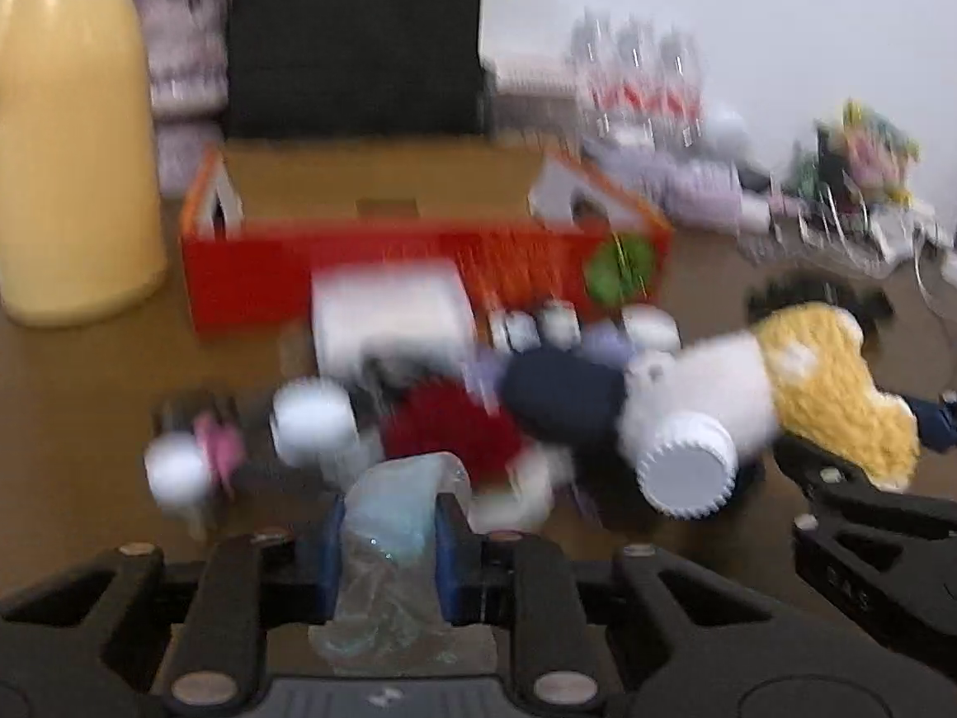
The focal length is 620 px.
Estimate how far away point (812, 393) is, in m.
0.191
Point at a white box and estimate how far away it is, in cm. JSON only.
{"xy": [387, 318], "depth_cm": 31.2}
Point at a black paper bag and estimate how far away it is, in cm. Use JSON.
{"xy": [358, 16], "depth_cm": 52.5}
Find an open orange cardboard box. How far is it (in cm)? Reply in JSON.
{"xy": [428, 247], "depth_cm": 35.5}
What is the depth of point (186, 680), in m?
0.060
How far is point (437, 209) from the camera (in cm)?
56.8
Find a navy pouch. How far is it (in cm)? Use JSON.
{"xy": [560, 396], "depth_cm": 26.8}
